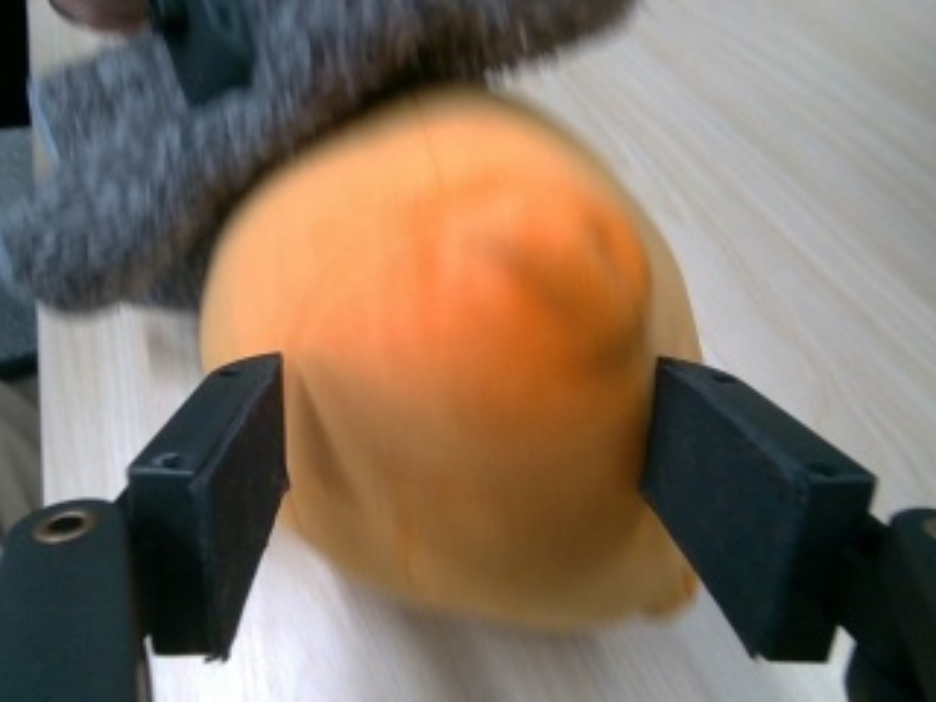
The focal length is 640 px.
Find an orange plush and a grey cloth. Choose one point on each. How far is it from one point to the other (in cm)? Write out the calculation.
Orange plush: at (443, 261), depth ≈ 10.5 cm
Grey cloth: at (103, 241), depth ≈ 13.7 cm
Difference across the image ≈ 7.2 cm
Depth difference = 13.7 − 10.5 = 3.2 cm
Distance = √(difference across the image² + depth difference²) = √(7.2² + 3.2²) = 7.9 cm
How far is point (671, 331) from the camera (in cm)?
10.8
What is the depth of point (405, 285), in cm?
10.8
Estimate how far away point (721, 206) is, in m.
0.266
